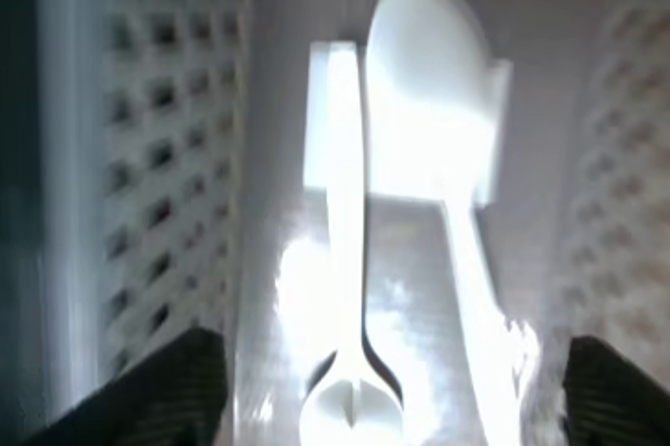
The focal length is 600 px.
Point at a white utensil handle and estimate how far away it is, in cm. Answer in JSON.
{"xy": [346, 114], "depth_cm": 18.1}
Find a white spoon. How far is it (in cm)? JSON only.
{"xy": [353, 413], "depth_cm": 20.8}
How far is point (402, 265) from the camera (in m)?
0.196
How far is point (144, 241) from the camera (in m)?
0.131
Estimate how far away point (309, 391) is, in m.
0.209
